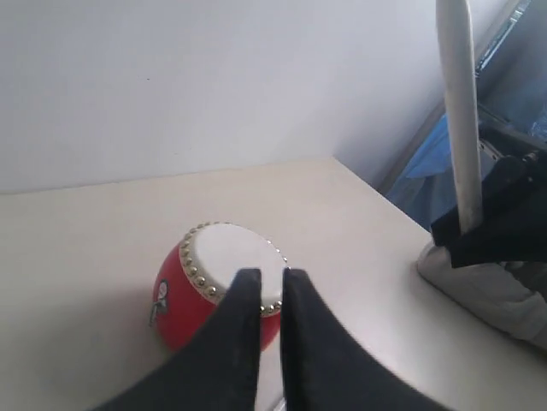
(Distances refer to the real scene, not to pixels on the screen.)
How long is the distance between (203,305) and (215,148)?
1.272ft

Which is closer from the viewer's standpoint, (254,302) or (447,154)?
(254,302)

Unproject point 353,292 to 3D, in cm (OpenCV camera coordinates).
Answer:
(12.4, 16.2, 64.4)

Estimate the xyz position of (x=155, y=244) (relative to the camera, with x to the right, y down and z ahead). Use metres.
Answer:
(-0.149, 0.074, 0.538)

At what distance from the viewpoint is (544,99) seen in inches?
105.16

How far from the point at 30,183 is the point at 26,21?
0.200 meters

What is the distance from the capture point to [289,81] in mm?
743

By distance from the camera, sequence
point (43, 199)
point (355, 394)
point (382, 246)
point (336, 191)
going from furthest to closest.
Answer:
point (336, 191)
point (382, 246)
point (43, 199)
point (355, 394)

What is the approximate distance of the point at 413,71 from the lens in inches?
43.06

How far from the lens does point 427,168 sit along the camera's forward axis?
1711 mm

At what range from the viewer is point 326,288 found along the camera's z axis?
0.620 meters

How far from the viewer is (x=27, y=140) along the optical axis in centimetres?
47.4

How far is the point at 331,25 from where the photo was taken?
0.722 meters

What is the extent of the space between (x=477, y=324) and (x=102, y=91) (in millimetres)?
691

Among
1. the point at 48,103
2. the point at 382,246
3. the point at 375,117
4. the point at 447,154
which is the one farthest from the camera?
the point at 447,154

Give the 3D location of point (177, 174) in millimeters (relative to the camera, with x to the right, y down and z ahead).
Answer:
(-156, -20, 693)

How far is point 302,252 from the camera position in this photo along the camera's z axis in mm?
672

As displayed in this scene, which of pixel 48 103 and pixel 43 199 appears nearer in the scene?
pixel 48 103

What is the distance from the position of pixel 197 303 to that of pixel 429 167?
1521mm

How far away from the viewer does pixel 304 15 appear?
2.161ft

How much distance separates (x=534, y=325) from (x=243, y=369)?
773mm

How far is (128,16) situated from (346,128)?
670mm

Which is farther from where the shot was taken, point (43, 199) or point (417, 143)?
point (417, 143)
